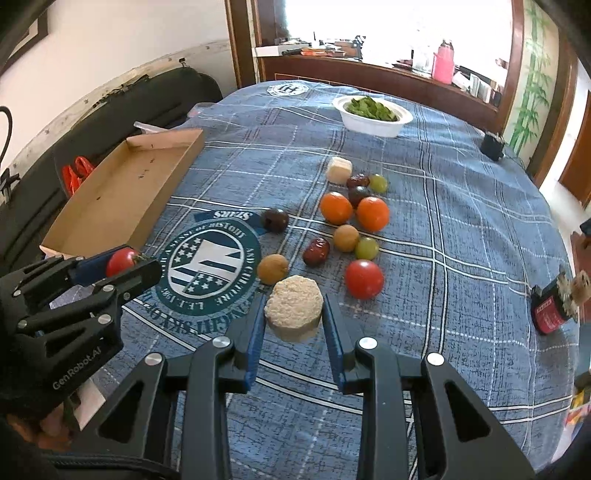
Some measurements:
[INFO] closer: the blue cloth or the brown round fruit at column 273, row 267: the brown round fruit
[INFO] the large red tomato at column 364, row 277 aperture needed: 1.2 inches
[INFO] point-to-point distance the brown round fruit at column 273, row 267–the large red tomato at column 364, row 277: 3.0 inches
